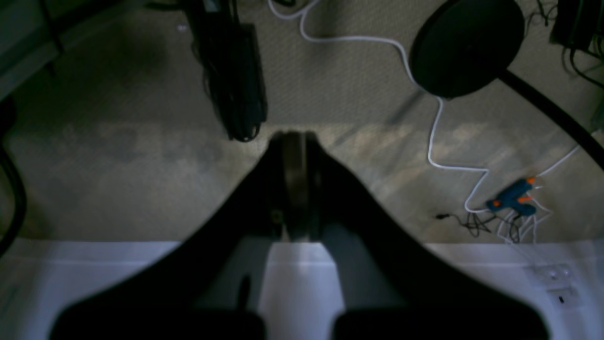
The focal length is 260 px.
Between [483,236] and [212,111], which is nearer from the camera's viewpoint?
[212,111]

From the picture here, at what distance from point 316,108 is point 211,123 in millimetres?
266

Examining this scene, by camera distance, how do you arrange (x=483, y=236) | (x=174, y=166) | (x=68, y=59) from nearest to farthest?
(x=68, y=59), (x=174, y=166), (x=483, y=236)

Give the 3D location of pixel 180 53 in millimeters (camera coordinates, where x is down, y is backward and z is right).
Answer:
(-241, -532, -253)

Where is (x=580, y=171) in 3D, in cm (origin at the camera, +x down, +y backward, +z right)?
(0.3, -83.5, 91.2)

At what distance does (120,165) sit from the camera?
0.72 metres

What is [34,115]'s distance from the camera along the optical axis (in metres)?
0.61

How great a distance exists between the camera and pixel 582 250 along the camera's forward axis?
1.16 meters

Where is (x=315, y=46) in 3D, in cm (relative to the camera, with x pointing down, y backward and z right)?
(-25.5, -53.5, 2.7)

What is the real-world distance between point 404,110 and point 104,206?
94.9 cm

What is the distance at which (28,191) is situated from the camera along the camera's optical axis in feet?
2.53

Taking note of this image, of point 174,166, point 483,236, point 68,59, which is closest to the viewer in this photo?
point 68,59

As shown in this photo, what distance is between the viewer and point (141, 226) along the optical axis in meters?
0.90

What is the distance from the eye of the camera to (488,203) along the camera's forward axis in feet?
3.02

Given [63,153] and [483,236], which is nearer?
[63,153]

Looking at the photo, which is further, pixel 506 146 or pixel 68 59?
pixel 506 146

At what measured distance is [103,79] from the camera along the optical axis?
0.56 meters

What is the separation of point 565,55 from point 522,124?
18.6cm

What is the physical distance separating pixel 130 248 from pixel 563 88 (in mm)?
1456

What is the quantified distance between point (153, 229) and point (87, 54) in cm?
60.1

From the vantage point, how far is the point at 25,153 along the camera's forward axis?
0.68 m

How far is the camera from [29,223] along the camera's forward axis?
2.855 ft

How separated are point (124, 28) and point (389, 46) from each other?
0.53 metres
